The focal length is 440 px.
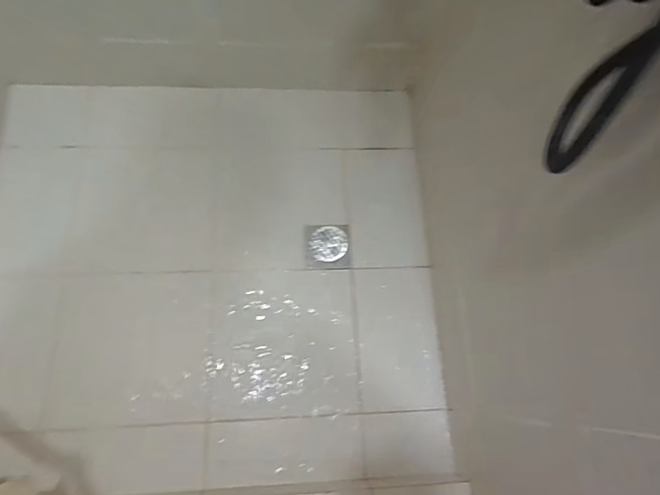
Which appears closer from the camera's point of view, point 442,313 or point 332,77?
point 442,313

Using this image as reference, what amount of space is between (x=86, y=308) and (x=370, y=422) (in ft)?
2.06

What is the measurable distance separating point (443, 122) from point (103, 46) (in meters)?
0.78

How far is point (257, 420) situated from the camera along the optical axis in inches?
33.34

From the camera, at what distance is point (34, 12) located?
85.9 cm

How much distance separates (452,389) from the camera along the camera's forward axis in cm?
85.4

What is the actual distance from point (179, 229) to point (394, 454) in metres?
0.65

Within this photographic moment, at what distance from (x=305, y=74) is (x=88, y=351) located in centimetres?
80.4

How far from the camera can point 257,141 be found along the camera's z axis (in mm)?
1038

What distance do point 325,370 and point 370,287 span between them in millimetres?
201

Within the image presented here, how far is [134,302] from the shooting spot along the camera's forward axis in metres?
0.93

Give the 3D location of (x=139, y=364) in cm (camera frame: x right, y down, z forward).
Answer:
(-38.8, 23.8, 88.8)

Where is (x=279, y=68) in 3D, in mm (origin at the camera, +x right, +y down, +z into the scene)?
(-127, -453, 1102)

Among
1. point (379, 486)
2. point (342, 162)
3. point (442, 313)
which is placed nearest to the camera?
point (379, 486)

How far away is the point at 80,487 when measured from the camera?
78.6cm

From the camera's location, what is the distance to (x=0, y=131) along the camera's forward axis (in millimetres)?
922

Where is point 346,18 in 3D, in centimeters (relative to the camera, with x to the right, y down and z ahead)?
(4.0, -53.9, 102.8)

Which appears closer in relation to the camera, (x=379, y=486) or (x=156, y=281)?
(x=379, y=486)

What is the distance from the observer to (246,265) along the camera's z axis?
960mm

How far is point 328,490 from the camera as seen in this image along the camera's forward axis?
81.5cm

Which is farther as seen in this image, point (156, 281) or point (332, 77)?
point (332, 77)

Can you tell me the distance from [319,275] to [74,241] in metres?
0.54

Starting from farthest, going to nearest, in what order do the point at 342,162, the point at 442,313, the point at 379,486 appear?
the point at 342,162, the point at 442,313, the point at 379,486
